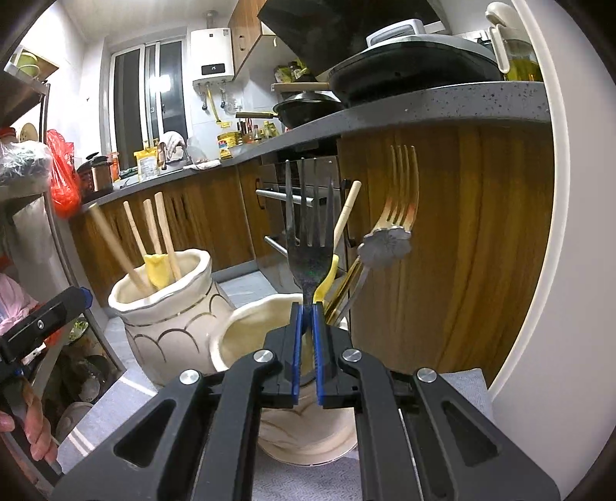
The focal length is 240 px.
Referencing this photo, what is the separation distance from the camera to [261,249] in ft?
4.527

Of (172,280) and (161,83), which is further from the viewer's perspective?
(161,83)

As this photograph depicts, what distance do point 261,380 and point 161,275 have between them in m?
0.138

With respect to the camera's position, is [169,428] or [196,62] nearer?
[169,428]

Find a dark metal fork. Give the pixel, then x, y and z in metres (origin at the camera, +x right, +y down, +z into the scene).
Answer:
(310, 262), at (0.003, 0.005, 0.121)

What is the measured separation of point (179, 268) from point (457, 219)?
33.6 centimetres

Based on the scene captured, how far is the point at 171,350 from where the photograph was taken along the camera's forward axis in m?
0.118

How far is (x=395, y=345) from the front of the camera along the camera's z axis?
0.486 meters

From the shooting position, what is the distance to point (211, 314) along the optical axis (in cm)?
13.9

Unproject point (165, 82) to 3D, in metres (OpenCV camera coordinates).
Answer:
(-1.261, -1.541, 1.445)

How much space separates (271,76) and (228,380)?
6.789ft

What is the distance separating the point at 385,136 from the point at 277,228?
2.309 feet

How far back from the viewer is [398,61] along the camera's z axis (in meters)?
0.231

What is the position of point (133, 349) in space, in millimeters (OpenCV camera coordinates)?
(-117, 66, 121)

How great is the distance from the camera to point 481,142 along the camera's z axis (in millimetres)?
205

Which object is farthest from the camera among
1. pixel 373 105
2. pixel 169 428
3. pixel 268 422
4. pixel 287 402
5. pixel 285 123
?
pixel 285 123

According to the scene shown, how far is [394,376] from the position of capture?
7.1 cm

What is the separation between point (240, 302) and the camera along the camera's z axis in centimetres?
131.0
